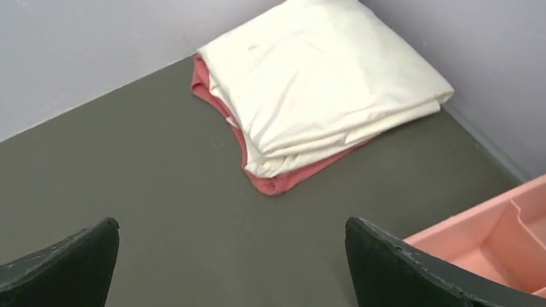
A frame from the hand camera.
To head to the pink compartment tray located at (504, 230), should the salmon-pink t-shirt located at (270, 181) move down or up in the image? down
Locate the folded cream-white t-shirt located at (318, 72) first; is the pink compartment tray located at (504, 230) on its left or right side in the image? right
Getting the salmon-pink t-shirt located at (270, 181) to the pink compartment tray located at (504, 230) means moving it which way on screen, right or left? right
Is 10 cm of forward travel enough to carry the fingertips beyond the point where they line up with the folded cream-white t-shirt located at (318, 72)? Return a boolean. False
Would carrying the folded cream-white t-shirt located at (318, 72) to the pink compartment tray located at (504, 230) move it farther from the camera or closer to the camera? closer
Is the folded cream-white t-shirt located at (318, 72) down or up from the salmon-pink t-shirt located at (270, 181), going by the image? up
